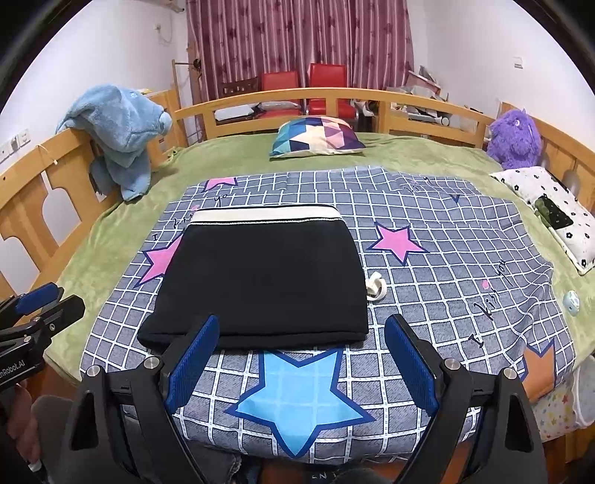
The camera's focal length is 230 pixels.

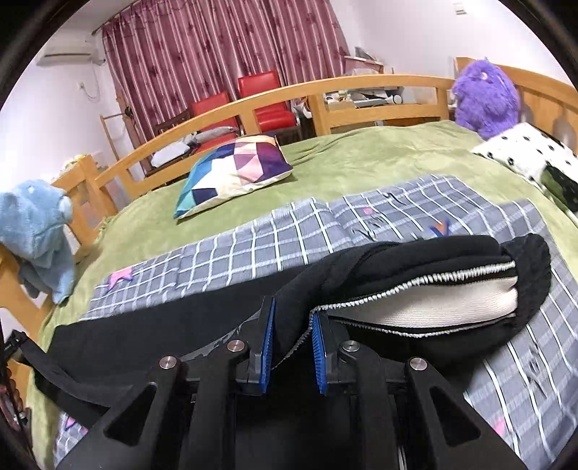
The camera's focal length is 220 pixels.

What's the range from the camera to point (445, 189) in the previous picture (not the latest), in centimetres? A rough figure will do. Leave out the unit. 58
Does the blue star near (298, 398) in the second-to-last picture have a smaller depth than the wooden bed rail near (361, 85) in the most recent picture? yes
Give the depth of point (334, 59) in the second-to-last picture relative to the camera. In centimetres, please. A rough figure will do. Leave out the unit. 166
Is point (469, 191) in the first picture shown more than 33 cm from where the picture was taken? yes
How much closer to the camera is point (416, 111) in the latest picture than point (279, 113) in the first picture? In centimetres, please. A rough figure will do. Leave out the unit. 87
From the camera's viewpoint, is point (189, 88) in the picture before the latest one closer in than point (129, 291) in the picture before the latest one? no
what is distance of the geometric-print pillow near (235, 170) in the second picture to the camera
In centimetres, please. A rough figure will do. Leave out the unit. 58
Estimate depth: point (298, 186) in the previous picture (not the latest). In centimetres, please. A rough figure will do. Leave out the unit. 62
